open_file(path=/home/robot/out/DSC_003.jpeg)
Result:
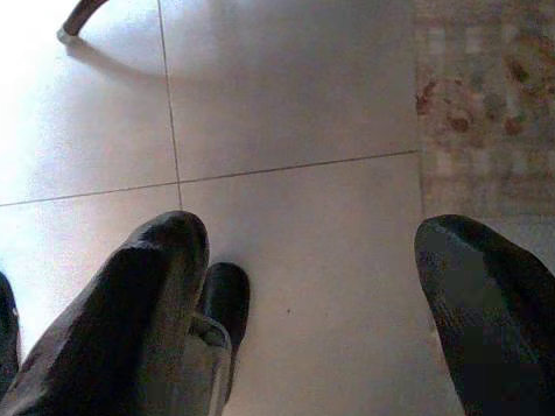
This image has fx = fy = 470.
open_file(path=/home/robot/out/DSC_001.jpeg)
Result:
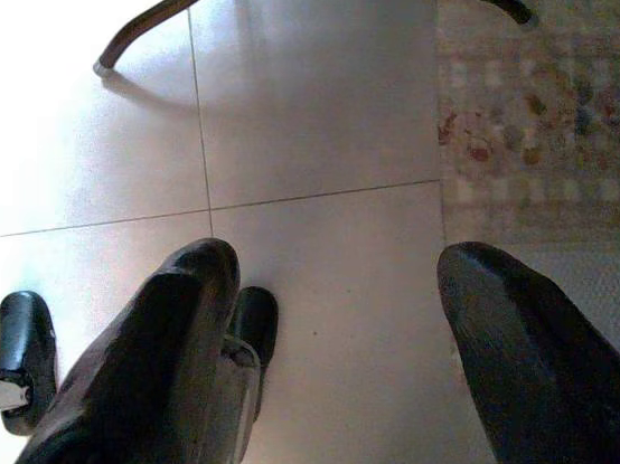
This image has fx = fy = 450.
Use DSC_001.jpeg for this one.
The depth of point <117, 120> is sixty-four centimetres.
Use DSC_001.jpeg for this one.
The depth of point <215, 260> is nine centimetres.
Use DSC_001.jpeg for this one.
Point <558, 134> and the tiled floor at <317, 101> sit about thirty-six centimetres from each other.
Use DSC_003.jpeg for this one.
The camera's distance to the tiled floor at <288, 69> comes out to sixty-four centimetres.
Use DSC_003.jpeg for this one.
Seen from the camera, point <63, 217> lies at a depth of sixty-four centimetres.
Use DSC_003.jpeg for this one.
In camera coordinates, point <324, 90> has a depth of sixty-four centimetres.
